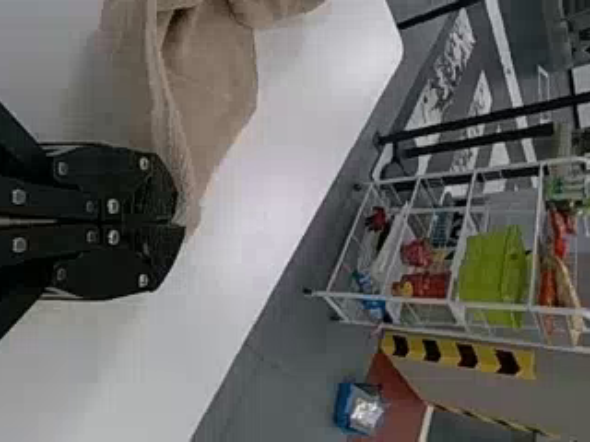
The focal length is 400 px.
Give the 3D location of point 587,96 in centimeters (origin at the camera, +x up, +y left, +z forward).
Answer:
(56.3, -132.1, 171.7)

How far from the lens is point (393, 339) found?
7.416ft

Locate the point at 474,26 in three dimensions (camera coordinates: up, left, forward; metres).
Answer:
(2.085, -1.928, 4.144)

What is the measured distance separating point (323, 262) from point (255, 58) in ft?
4.97

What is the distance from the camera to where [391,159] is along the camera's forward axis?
2489mm

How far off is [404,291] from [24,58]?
1.52 meters

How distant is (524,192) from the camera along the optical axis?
2.08 meters

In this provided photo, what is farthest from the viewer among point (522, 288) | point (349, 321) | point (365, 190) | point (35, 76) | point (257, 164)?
point (365, 190)

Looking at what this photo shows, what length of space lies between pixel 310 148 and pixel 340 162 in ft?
0.26

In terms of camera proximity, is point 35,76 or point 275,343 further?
point 275,343

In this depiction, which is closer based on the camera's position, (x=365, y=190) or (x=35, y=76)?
(x=35, y=76)

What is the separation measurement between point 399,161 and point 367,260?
2.588 feet

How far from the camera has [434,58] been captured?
3.21 m

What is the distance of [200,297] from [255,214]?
0.13m

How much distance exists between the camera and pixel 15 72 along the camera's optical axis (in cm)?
34.5

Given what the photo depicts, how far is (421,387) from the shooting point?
246.9 centimetres

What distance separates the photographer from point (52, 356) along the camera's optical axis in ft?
1.16

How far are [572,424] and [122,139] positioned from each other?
8.199ft

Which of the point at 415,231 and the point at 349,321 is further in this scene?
the point at 415,231

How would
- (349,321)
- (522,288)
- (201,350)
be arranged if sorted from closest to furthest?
(201,350) → (522,288) → (349,321)

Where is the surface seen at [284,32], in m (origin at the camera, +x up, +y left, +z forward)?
(0.285, 0.014, 0.601)

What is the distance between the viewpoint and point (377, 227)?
203.6cm

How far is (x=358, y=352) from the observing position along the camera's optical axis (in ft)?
7.00
